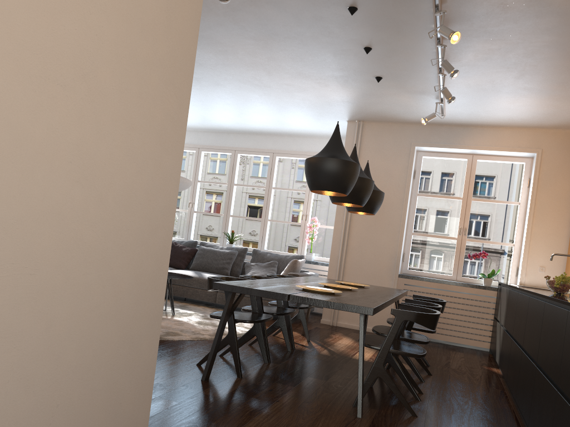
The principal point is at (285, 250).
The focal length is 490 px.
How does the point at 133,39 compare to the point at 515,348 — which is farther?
the point at 515,348

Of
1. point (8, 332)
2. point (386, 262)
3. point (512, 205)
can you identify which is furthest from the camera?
point (512, 205)

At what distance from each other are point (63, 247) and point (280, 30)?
11.5 feet

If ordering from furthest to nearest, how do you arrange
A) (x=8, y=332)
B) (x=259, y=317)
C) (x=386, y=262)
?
1. (x=386, y=262)
2. (x=259, y=317)
3. (x=8, y=332)

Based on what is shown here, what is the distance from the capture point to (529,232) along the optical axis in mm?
5933

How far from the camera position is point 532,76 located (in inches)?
175

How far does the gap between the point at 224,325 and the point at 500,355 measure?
9.75 ft

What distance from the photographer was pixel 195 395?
3031 millimetres

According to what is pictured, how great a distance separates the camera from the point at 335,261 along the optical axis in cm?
670

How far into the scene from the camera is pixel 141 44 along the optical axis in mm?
1415

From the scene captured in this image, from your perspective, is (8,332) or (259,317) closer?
(8,332)

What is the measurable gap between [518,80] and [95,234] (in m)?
4.48

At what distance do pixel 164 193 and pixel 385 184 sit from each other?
5235mm

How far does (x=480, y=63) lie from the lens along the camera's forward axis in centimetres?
431

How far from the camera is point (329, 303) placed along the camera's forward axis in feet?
10.0

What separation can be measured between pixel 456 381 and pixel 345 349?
117 centimetres

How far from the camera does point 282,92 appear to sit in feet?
19.2

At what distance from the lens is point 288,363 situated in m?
4.15

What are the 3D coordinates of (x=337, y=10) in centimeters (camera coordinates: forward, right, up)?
(370, 40, 180)

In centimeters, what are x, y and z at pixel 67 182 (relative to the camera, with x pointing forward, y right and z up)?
(122, -54, 17)

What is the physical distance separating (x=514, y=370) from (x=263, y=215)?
4964 millimetres

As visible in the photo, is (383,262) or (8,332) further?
(383,262)

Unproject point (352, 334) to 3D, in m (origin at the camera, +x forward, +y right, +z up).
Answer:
(6.13, 0.84, -1.05)
